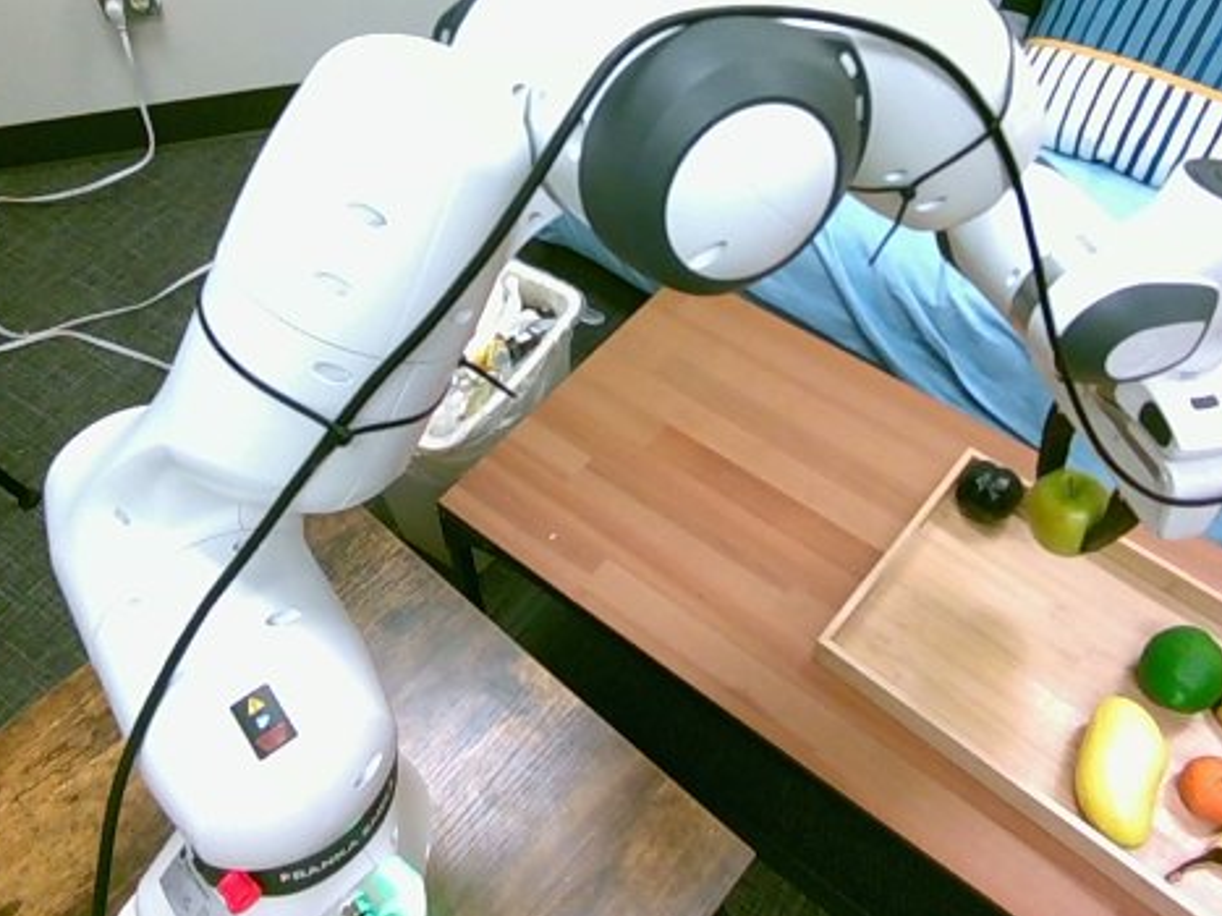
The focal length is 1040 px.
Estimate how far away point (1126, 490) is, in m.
0.781
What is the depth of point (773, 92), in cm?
36.5
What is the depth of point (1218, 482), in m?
0.717
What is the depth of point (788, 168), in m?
0.374
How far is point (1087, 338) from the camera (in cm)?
64.1
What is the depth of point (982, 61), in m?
0.463
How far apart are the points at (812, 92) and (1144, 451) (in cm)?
53.0
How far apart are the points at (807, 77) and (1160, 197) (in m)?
0.399
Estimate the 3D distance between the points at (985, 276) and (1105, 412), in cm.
18.4
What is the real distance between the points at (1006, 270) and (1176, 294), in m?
0.100
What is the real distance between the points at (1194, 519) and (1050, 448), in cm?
16.4
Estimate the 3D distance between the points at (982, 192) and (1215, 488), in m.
0.372
